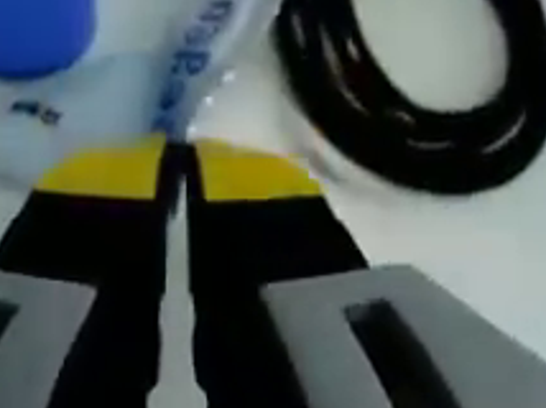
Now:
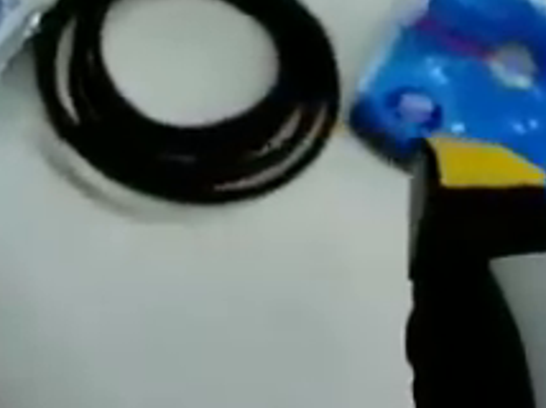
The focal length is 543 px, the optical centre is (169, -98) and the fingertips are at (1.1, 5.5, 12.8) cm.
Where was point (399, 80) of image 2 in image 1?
out of view
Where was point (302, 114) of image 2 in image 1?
[528, 110]
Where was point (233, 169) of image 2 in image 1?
[478, 163]
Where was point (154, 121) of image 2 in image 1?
[409, 101]
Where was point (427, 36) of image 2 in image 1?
out of view
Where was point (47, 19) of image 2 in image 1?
out of view
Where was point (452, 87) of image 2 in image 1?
out of view
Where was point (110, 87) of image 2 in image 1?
[366, 55]
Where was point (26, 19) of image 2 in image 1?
out of view
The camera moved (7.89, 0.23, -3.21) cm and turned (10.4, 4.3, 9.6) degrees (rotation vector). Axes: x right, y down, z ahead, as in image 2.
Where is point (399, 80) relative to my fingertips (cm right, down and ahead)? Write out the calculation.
Match in image 1: out of view, so can't triangulate
Estimated depth ≈ 16.7 cm
Right of the camera ≈ 7.9 cm
Down from the camera ≈ 6.1 cm
From the fingertips = (right, down, depth) − fingertips = (7.9, 6.1, 16.7) − (1.1, 5.5, 12.8) = (6.8, 0.6, 3.9) cm
Between the fingers? no
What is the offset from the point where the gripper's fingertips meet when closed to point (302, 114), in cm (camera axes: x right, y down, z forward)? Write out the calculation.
Match in image 1: (528, 110)
Lens distortion: too large to triangulate
Estimated depth ≈ 17.1 cm
Right of the camera ≈ 4.5 cm
Down from the camera ≈ 7.2 cm
From the fingertips = (right, down, depth) − fingertips = (4.5, 7.2, 17.1) − (1.1, 5.5, 12.8) = (3.4, 1.7, 4.3) cm
Between the fingers? no
